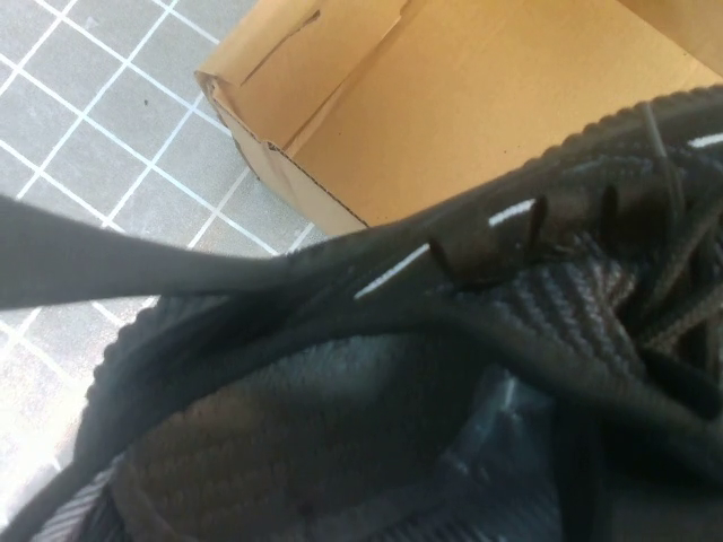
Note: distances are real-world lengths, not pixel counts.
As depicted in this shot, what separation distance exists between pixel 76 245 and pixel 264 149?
0.144m

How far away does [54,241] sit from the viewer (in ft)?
0.398

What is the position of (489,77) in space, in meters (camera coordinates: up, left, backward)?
(0.107, -0.073, -0.362)

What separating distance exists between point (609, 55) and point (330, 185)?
162 mm

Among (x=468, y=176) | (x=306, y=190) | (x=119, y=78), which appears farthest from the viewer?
(x=119, y=78)

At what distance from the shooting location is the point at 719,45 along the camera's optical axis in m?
0.350

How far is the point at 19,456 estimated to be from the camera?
14.21 inches

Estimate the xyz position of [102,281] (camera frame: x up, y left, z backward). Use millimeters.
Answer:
(0, 46, -127)

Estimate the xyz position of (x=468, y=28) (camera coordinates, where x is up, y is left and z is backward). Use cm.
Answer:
(13.4, -6.2, -36.6)

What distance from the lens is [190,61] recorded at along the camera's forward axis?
388mm

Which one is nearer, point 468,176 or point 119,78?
point 468,176

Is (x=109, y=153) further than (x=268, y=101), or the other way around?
(x=109, y=153)

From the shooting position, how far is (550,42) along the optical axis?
1.192 feet

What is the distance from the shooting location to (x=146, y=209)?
1.236 ft

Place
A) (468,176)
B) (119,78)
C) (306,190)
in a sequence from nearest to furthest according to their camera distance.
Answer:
(306,190) → (468,176) → (119,78)

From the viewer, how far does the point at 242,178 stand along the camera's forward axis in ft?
1.234

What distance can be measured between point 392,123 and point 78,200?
17.8cm

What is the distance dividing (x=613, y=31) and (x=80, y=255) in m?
0.329

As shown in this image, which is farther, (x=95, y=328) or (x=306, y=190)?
(x=95, y=328)

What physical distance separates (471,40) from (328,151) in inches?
3.83

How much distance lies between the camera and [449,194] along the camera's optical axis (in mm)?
357

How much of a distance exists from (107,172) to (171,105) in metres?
0.051

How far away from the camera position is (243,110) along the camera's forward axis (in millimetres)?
283
